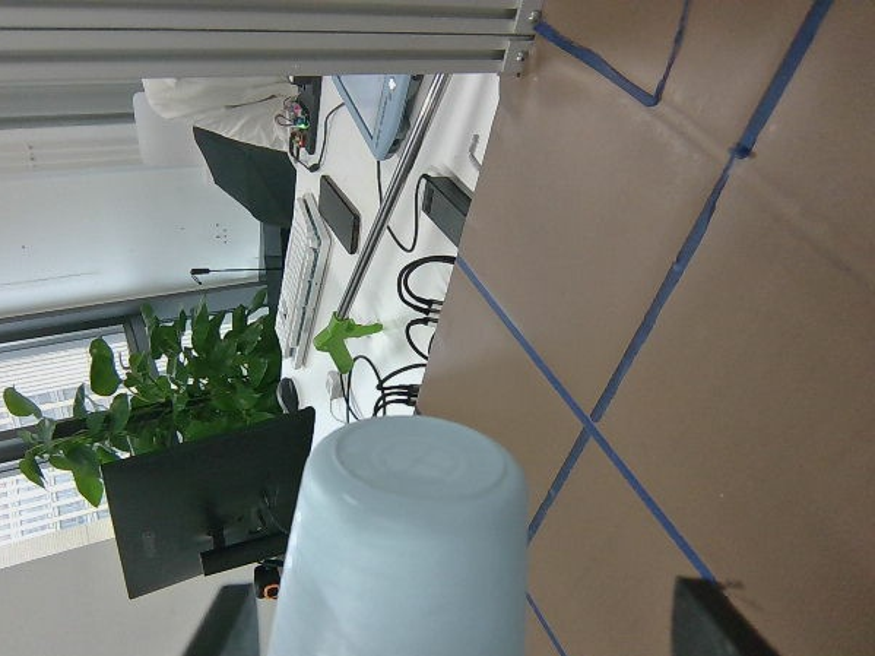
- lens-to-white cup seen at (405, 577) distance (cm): 15
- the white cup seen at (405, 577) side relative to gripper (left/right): left
